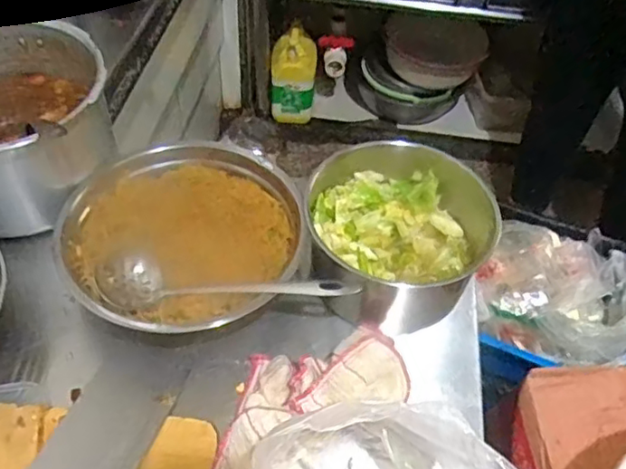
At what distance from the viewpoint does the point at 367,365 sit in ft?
1.859

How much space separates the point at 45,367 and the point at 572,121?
1647mm

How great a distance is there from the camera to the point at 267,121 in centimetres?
186.7

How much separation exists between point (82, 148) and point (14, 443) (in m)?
0.307

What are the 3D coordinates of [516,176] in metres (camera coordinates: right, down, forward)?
(0.650, -0.187, 1.958)

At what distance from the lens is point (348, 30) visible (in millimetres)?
1823

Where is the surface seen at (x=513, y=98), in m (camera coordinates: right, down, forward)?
(0.617, -0.420, 1.884)

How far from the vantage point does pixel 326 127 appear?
194.6cm

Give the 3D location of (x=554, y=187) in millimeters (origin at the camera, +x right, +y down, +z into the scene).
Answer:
(755, -145, 1908)

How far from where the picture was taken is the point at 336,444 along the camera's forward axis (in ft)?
1.785

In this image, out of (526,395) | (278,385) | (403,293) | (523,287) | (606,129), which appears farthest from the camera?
(606,129)

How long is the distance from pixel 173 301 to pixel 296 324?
15.2 cm

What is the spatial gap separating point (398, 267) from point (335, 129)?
1353 millimetres

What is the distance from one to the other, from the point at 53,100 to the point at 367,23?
4.145 feet

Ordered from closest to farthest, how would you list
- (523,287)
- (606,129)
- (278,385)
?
(278,385) → (523,287) → (606,129)

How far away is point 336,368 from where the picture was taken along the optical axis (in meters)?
0.570

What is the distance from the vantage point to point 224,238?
641mm

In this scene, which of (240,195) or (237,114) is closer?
(240,195)

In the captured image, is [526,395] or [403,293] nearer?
[403,293]

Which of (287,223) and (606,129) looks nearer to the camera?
(287,223)

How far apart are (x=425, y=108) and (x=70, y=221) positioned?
4.769 ft

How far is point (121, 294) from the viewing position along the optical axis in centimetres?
60.7

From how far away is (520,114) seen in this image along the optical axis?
6.205 feet
